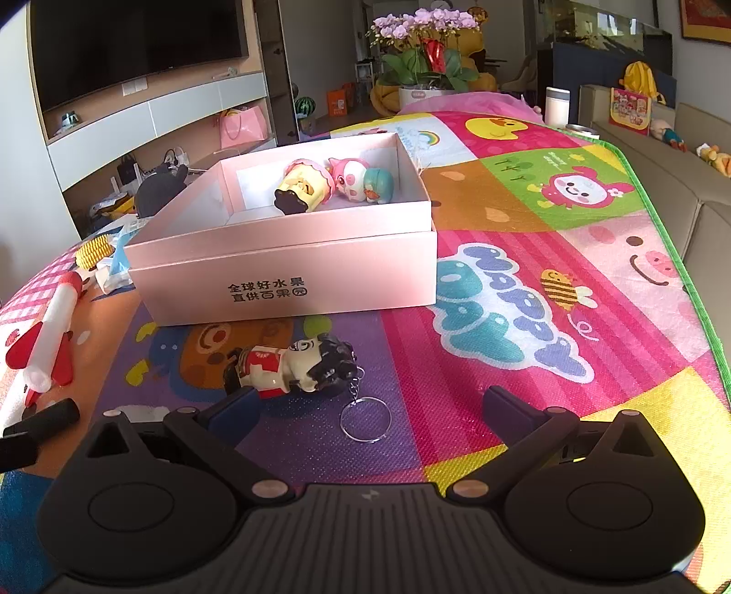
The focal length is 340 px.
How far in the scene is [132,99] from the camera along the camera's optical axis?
3.677ft

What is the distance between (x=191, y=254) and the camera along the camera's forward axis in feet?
0.588

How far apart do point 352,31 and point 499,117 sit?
5.438m

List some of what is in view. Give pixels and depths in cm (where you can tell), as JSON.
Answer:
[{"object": "sofa", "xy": [696, 182]}, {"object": "yellow figurine", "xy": [303, 187], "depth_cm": 30.3}, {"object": "pink open box", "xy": [283, 270], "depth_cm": 18.8}, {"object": "colourful play mat", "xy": [525, 283], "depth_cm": 23.1}, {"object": "pink-and-teal figurine", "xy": [360, 181], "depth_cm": 30.6}, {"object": "doll keychain", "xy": [297, 365], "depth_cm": 14.8}]

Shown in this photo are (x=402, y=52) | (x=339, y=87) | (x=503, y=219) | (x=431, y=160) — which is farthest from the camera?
(x=339, y=87)

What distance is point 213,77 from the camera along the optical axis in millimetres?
1606

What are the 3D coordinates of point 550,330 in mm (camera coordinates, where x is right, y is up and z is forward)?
(112, -14, 193)

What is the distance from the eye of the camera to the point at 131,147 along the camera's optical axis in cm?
109.0

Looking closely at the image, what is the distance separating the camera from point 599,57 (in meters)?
1.296

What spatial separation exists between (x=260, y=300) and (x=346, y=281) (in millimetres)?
55

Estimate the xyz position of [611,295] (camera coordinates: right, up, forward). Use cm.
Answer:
(18.9, 0.9, 22.0)

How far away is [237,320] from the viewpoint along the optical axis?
0.699 ft

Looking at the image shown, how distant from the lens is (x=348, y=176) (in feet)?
0.998

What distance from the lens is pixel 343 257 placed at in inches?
7.24

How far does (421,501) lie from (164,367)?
0.196m

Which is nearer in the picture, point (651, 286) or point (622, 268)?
point (651, 286)

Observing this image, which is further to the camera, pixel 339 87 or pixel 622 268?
pixel 339 87

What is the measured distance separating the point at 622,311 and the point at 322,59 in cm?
458.2
